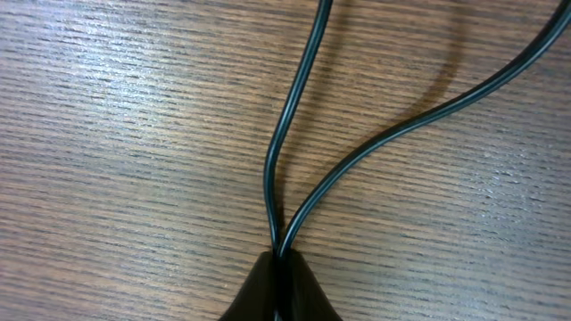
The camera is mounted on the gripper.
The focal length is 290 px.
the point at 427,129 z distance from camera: 3 inches
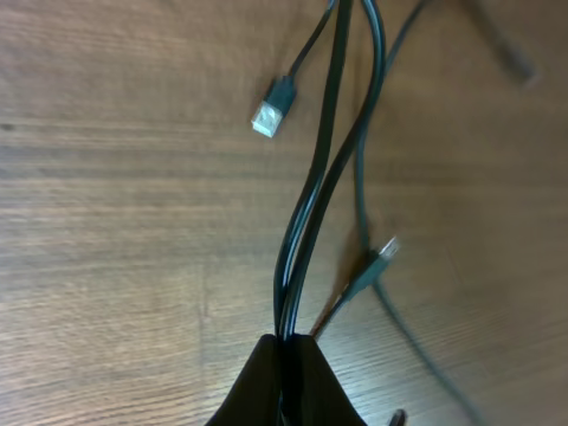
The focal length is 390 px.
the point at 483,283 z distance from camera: 12 inches
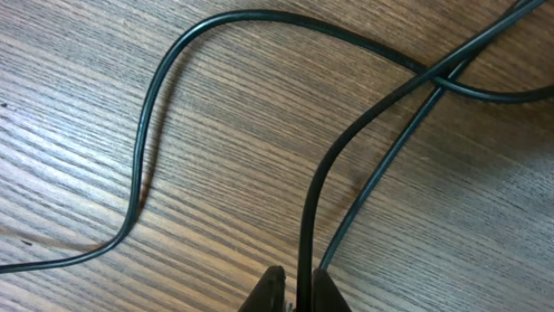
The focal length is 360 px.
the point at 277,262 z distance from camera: 6 inches
